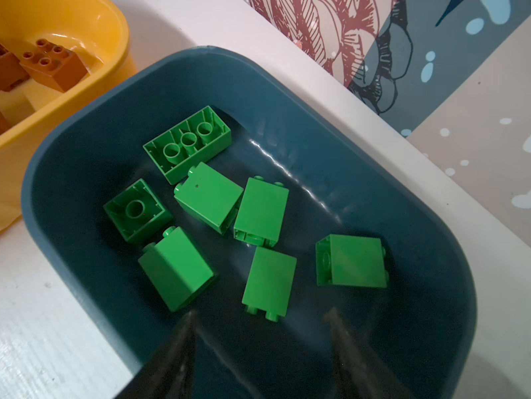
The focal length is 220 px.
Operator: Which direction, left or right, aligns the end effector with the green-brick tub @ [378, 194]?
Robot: I'm going with right.
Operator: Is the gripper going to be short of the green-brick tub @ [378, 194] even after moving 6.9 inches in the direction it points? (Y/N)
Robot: N.
